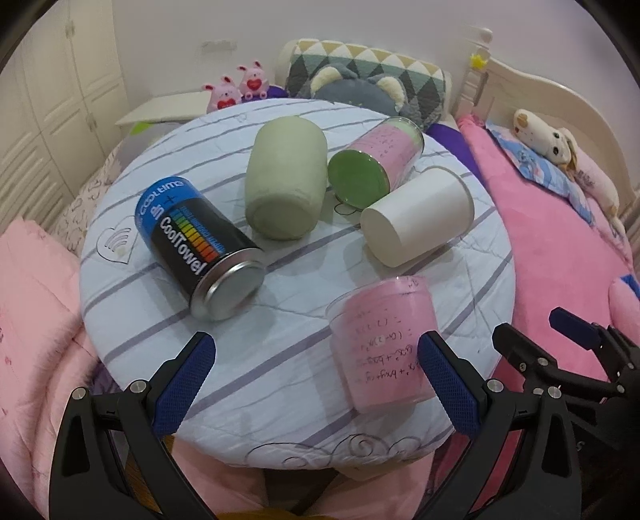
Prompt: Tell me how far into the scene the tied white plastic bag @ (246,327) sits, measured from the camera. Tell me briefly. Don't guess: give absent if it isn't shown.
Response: absent

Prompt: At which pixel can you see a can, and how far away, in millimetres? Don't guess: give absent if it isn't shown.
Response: (200,248), 134 mm

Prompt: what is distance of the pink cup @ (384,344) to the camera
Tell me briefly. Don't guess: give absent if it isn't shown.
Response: Estimated at 117 mm.

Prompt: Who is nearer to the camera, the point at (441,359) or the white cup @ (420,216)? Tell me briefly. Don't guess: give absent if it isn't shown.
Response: The point at (441,359) is the nearer one.

